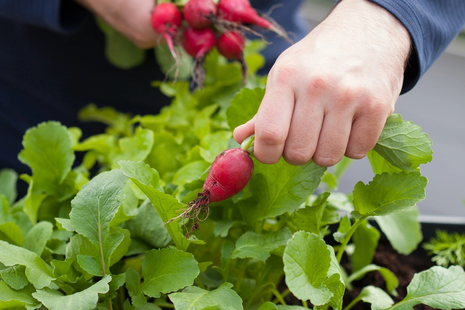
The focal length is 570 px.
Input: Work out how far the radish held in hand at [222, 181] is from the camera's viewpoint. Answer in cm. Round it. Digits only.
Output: 39
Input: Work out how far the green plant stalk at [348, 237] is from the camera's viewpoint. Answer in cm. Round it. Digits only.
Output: 44
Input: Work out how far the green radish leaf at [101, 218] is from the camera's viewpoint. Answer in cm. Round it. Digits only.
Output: 40
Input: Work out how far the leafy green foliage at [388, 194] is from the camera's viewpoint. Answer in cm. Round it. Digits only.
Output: 40
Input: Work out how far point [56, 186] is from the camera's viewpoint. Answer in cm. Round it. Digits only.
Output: 51
